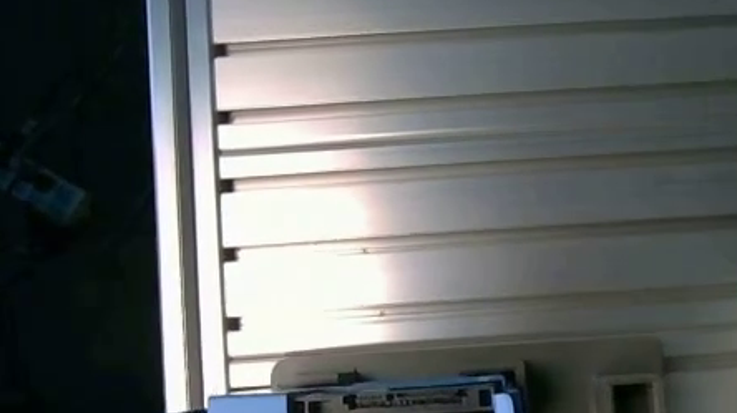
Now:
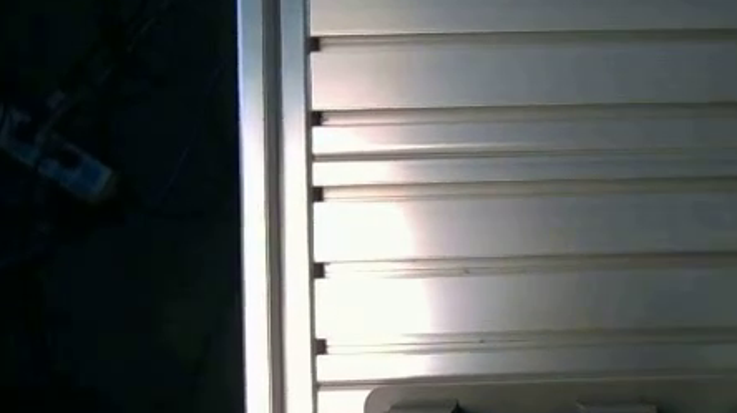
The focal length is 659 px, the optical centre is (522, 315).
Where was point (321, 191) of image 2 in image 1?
[230, 183]
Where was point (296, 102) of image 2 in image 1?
[203, 103]
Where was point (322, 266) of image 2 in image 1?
[234, 251]
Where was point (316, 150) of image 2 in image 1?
[222, 146]
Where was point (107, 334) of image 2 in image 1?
[84, 350]
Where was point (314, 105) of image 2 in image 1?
[220, 105]
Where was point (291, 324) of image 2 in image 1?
[204, 303]
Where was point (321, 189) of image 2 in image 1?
[230, 182]
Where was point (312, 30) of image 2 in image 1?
[216, 38]
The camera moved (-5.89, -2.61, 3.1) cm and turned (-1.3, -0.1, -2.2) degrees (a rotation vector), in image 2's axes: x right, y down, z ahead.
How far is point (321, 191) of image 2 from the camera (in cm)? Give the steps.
In image 1: (230, 183)
Lens distortion: small
Without the rotation = (230, 183) rotated by (1.3, 0.1, 2.2) degrees = (236, 156)
Shift in x = 236 - 321 = -85 px
Pixels from centre = 236 - 522 = -286 px
Depth = (focal length × move right - pixels from centre × move ahead) / shift = (659 × (-5.89) - (-286) × 3.1) / (-85) = (-3881.51 - (-886.6)) / (-85) = -2994.91 / (-85) = 35.2 cm
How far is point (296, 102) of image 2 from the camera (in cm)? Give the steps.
In image 1: (203, 103)
Lens distortion: small
Without the rotation = (203, 103) rotated by (1.3, 0.1, 2.2) degrees = (211, 74)
Shift in x = 211 - 296 = -85 px
Pixels from centre = 211 - 522 = -311 px
Depth = (focal length × move right - pixels from centre × move ahead) / shift = (659 × (-5.89) - (-311) × 3.1) / (-85) = (-3881.51 - (-964.1)) / (-85) = -2917.41 / (-85) = 34.3 cm
